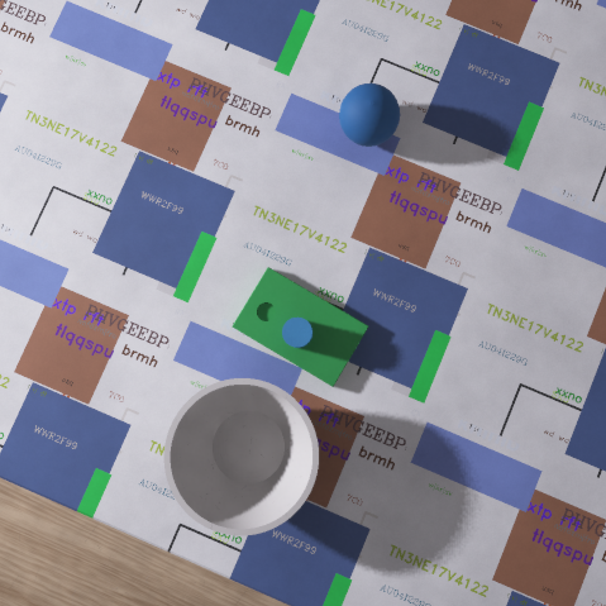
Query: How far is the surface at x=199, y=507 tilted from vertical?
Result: 20 deg.
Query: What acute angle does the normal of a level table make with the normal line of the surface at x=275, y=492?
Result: 60 deg.
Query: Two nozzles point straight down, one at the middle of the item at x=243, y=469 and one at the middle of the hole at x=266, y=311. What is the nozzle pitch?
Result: 8.9 cm.
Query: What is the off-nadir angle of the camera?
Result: 5 deg.
